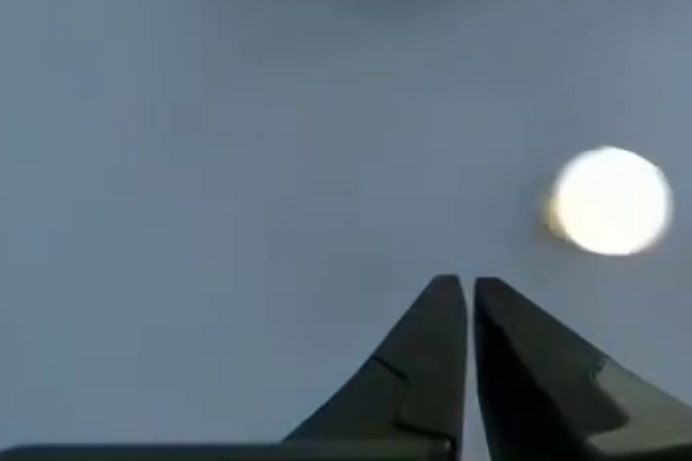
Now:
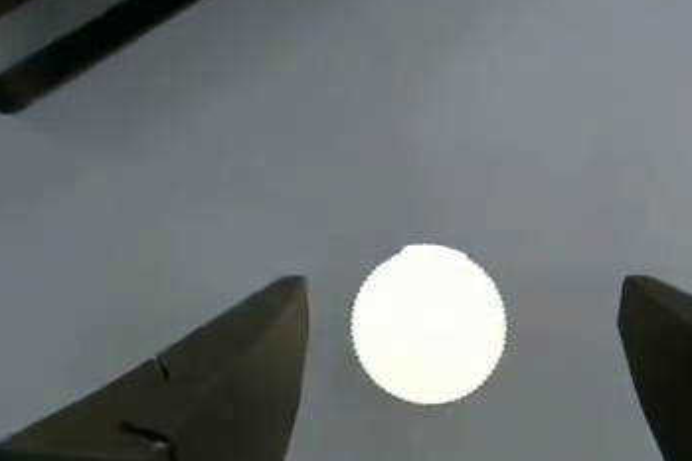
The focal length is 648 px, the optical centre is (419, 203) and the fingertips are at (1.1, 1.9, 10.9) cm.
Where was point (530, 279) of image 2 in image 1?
out of view
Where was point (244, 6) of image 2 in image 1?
out of view
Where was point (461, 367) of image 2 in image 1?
[626, 234]
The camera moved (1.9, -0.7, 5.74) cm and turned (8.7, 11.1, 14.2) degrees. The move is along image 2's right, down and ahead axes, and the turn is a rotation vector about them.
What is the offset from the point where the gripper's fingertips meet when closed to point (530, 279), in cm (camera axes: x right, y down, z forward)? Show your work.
Match in image 1: out of view, so can't triangulate
Depth by eye ≈ 16.7 cm
Right of the camera = (x − centre x) × depth ÷ focal length = (530 − 419) × 16.7 ÷ 648 = 2.9 cm
Down from the camera = (y − centre y) × depth ÷ focal length = (279 − 203) × 16.7 ÷ 648 = 2.0 cm
Offset = (right, down, depth) − fingertips = (2.9, 2.0, 16.7) − (1.1, 1.9, 10.9) = (1.8, 0.1, 5.8) cm
If I closed now, would that point be between the fingertips? no
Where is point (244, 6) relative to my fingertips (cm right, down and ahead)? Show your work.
Match in image 1: out of view, so can't triangulate
Depth by eye ≈ 17.5 cm
Right of the camera = (x − centre x) × depth ÷ focal length = (244 − 419) × 17.5 ÷ 648 = -4.7 cm
Down from the camera = (y − centre y) × depth ÷ focal length = (6 − 203) × 17.5 ÷ 648 = -5.3 cm
Offset = (right, down, depth) − fingertips = (-4.7, -5.3, 17.5) − (1.1, 1.9, 10.9) = (-5.8, -7.2, 6.6) cm
If I closed now, would that point be between the fingertips? no
